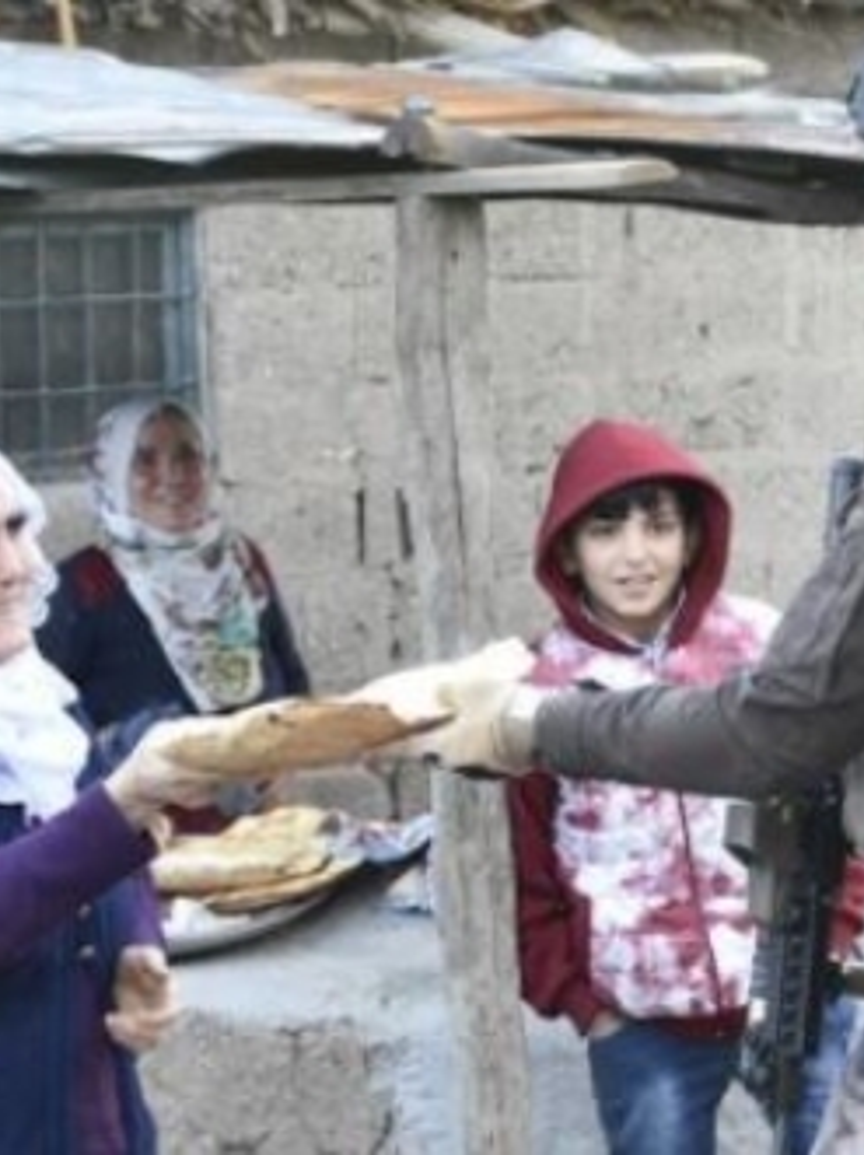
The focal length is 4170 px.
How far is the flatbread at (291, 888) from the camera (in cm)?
708.6
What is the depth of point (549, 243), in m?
7.836
